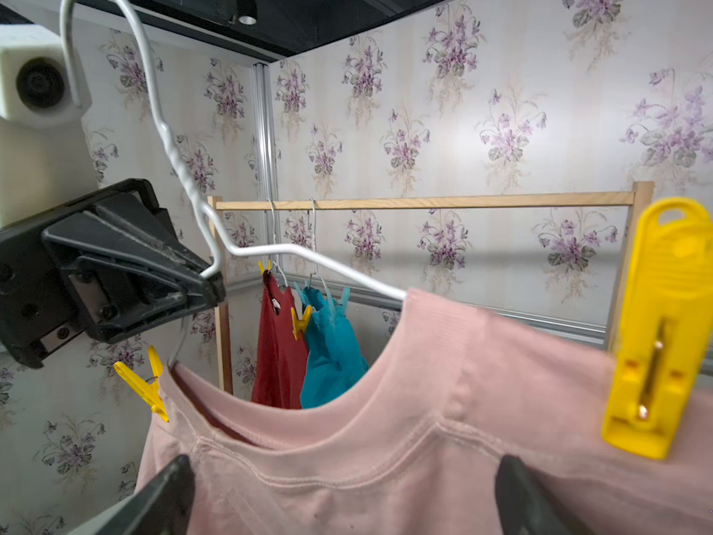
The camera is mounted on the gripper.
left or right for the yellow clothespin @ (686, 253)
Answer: right
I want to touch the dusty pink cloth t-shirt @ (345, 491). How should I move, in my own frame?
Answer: 0.1 cm right, then 3.8 cm down, then 2.1 cm forward
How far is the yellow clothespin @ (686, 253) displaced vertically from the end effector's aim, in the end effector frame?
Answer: 6.3 cm up
